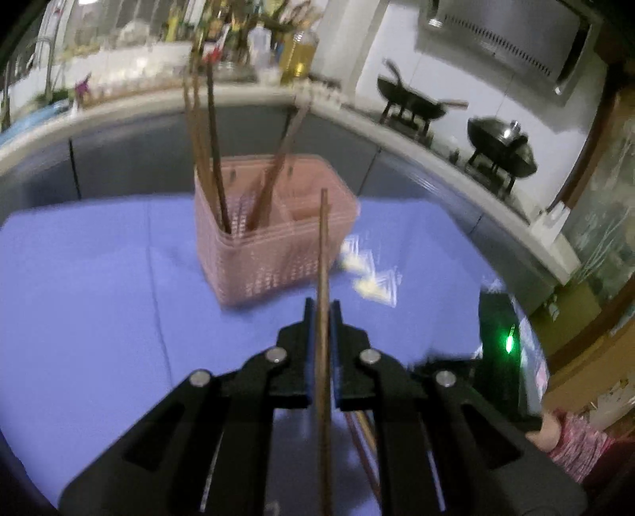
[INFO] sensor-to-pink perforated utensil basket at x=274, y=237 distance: 0.204m
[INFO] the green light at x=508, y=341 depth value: 0.117m
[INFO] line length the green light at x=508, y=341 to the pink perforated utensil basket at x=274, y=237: 0.196m
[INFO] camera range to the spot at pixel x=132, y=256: 0.238m
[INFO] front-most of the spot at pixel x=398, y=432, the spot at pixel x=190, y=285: The spot at pixel x=398, y=432
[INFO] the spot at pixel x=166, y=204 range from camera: 0.330m
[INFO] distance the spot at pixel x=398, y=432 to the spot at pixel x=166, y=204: 0.408m
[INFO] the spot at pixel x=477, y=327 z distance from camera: 0.359m
